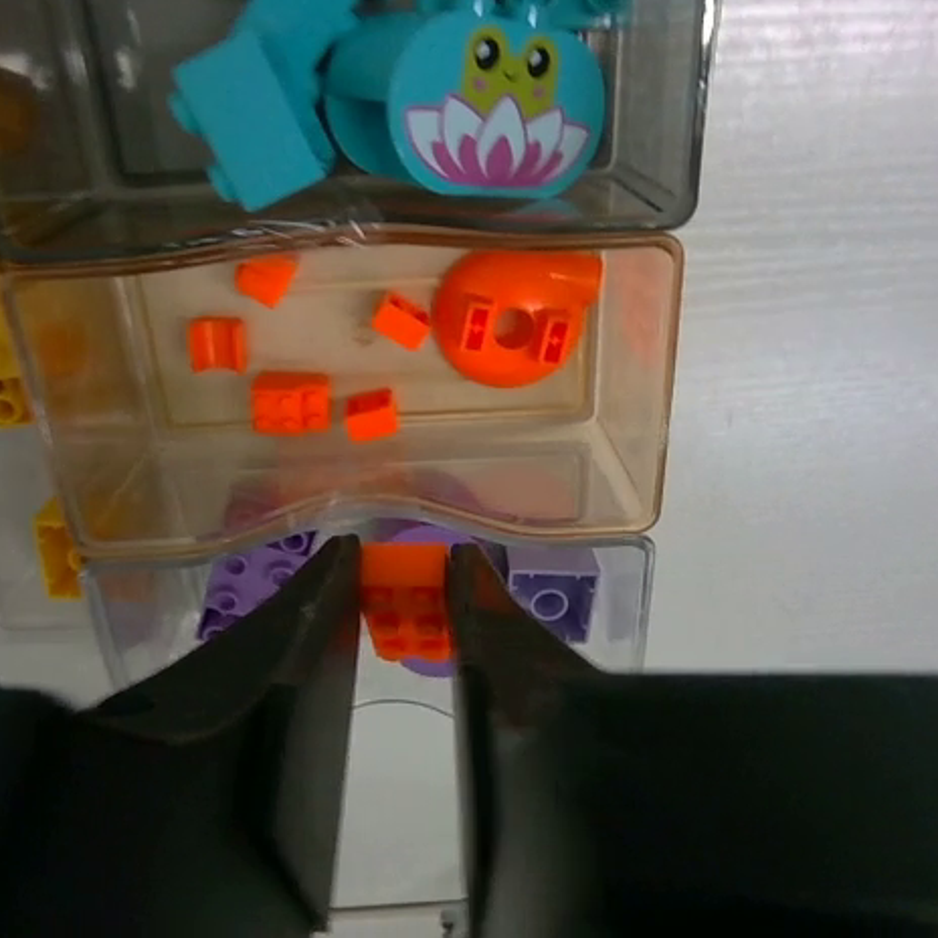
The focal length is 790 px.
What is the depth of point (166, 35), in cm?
21.3
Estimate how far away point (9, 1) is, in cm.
18.6
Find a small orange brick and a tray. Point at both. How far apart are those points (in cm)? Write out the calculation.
Small orange brick: pixel (405, 597), depth ≈ 14.3 cm
Tray: pixel (662, 374), depth ≈ 19.4 cm
Offset in the image plane ≈ 7.7 cm
Depth offset = 19.4 - 14.3 = 5.1 cm
Total distance = √(offset in the image plane² + depth offset²) = √(7.7² + 5.1²) = 9.2 cm
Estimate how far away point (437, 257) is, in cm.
24.2
